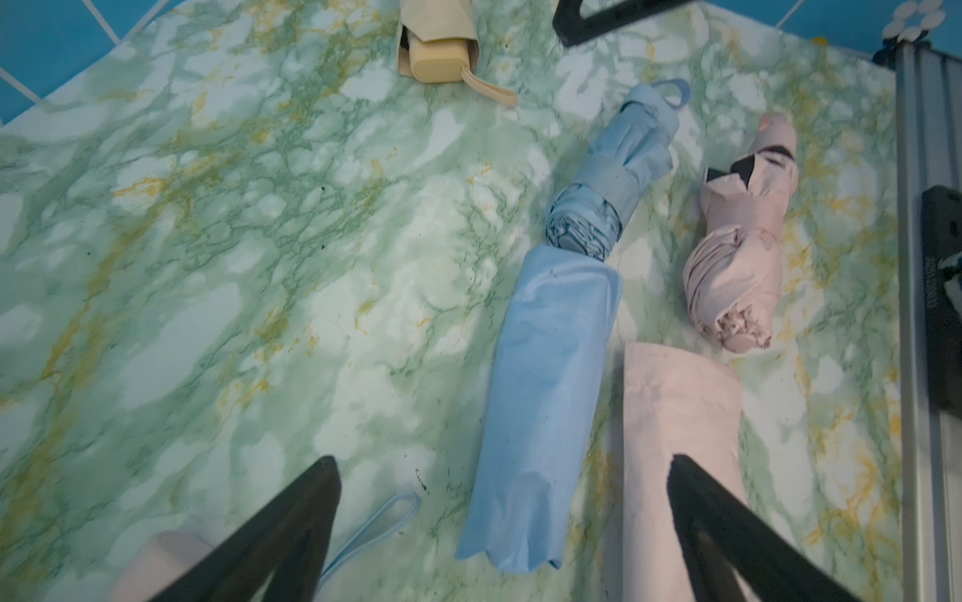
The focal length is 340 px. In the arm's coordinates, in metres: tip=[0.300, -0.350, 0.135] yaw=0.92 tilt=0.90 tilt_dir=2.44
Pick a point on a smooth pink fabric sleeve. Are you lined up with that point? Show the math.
Smooth pink fabric sleeve: at (677, 407)
Spot straight below the gripper: (487, 462)
Gap right in the picture ≈ 0.109 m
Gap up in the picture ≈ 0.027 m
Picture right, in the arm's axes = (cos(yaw), sin(yaw)) = (cos(0.92), sin(0.92)) = (0.606, 0.796)
Picture up, in the arm's axes = (-sin(yaw), cos(yaw)) = (-0.796, 0.606)
Move = gap right × picture right + gap up × picture up = 0.109 × (0.606, 0.796) + 0.027 × (-0.796, 0.606) = (0.045, 0.103) m
New position = tip + move = (0.300, -0.350) + (0.045, 0.103) = (0.345, -0.247) m
Distance to move = √(0.045² + 0.103²) = 0.112 m
Lined up (within 0.02 m)? 0.112 ≥ 0.02, so no
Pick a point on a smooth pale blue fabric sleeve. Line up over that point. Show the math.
Smooth pale blue fabric sleeve: at (546, 397)
Spot straight below the gripper: (487, 462)
Gap right in the picture ≈ 0.031 m
Gap up in the picture ≈ 0.030 m
Picture right, in the arm's axes = (cos(yaw), sin(yaw)) = (cos(0.92), sin(0.92)) = (0.606, 0.796)
Picture up, in the arm's axes = (-sin(yaw), cos(yaw)) = (-0.796, 0.606)
Move = gap right × picture right + gap up × picture up = 0.031 × (0.606, 0.796) + 0.030 × (-0.796, 0.606) = (-0.005, 0.043) m
New position = tip + move = (0.300, -0.350) + (-0.005, 0.043) = (0.295, -0.307) m
Distance to move = √((-0.005)² + 0.043²) = 0.043 m
Already lined up (within 0.02 m)? 0.043 ≥ 0.02, so no
